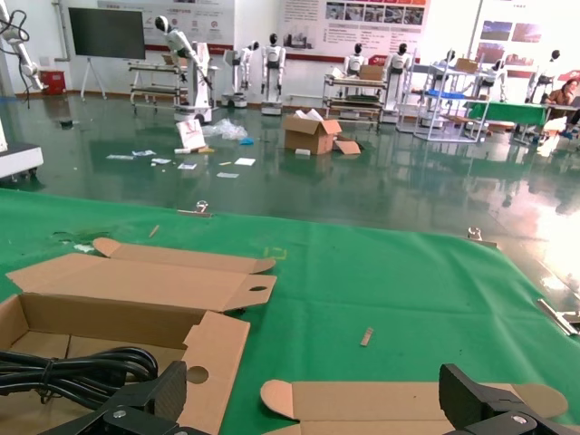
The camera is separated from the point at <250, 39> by 19 feet.
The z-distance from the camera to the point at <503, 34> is 16 feet.
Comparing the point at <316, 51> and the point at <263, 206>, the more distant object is the point at <316, 51>.
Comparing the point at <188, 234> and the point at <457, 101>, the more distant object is the point at <457, 101>.
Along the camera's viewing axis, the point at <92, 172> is 10 feet out.
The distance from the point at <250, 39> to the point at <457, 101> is 11 feet.
